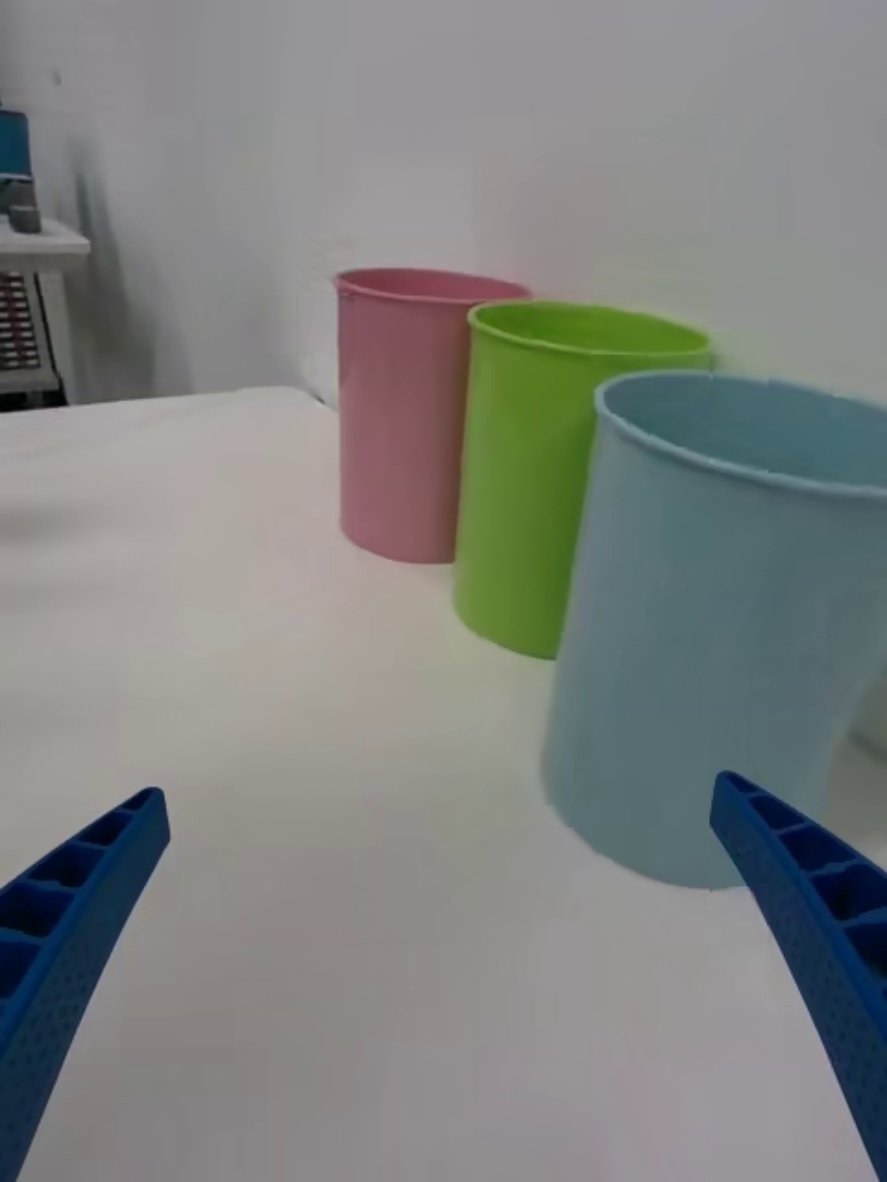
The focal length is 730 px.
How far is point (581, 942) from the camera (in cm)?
33.7
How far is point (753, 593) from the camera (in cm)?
27.9
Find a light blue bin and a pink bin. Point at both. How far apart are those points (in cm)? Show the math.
Light blue bin: pixel (730, 628), depth ~ 29.1 cm
Pink bin: pixel (407, 416), depth ~ 57.2 cm
Offset across the image ~ 20.9 cm
Depth offset = 57.2 - 29.1 = 28.1 cm
Distance = sqrt(offset across the image**2 + depth offset**2) = sqrt(20.9**2 + 28.1**2) = 35.0 cm
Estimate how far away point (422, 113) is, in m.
0.695
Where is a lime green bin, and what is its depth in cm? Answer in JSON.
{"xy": [555, 481], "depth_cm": 46.1}
